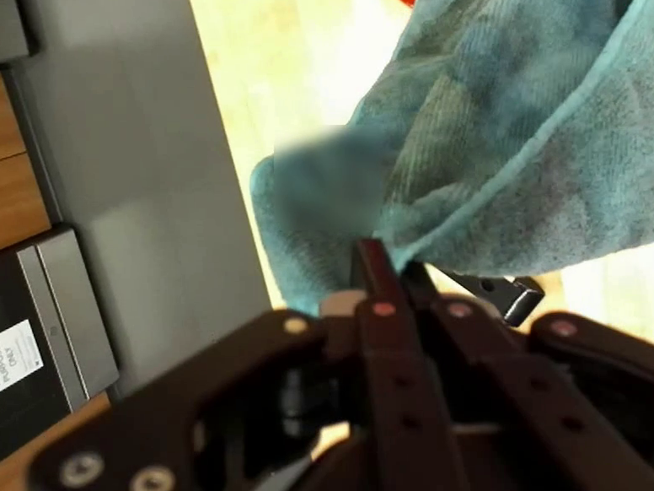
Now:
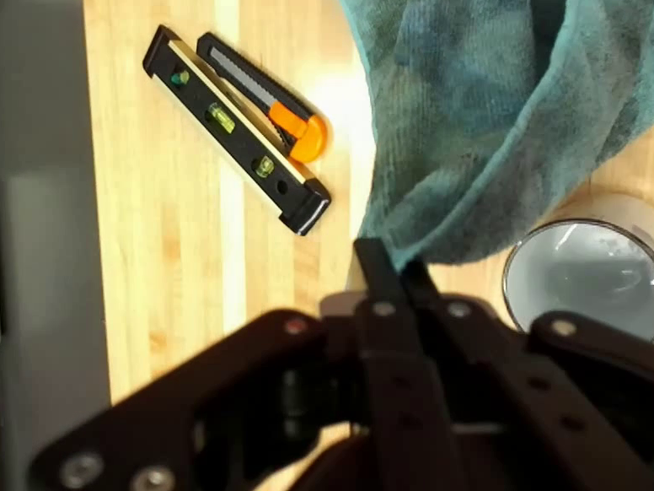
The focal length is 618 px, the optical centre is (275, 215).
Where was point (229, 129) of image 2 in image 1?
hidden
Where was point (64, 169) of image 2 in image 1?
[143, 205]
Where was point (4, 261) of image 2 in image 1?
[104, 300]
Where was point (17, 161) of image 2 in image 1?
[96, 204]
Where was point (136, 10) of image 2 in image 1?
[281, 117]
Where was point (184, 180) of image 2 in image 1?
hidden
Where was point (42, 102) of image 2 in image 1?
[108, 146]
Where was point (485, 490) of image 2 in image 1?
on the gripper
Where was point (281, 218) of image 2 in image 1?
hidden
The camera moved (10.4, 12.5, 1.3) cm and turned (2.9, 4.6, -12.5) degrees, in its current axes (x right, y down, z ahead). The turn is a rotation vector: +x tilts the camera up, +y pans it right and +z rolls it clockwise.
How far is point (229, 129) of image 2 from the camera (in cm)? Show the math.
Match in image 1: hidden, so can't triangulate
Depth ≈ 51.5 cm
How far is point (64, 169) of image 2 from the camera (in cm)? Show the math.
Match in image 1: (143, 205)
Lens distortion: small
Corrected for the turn = (143, 205) rotated by (-2.9, -4.6, 12.5) degrees = (93, 202)
Disparity in y = 202 − 169 = 33 px
Pixels from centre = 202 − 215 = -13 px
Depth = (focal length × move down − pixels from centre × move ahead) / disparity = (618 × 12.5 − (-13) × 1.3) / 33 = (7725 − (-16.9)) / 33 = 7741.9 / 33 = 234.6 cm
